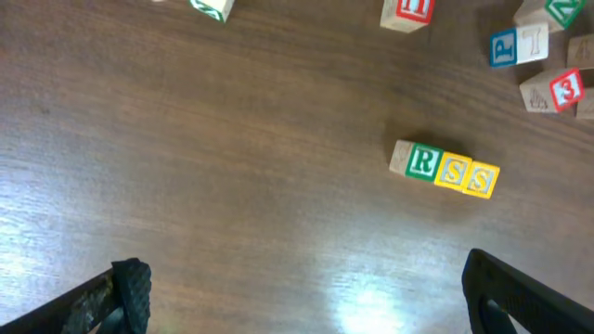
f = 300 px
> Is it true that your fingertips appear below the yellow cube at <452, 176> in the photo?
Yes.
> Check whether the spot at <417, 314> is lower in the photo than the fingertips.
Yes.
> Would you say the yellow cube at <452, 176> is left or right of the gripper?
Right.
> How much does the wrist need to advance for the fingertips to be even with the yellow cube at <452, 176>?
~0.166 meters.
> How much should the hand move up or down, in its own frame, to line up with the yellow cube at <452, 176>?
Down 0.053 meters.
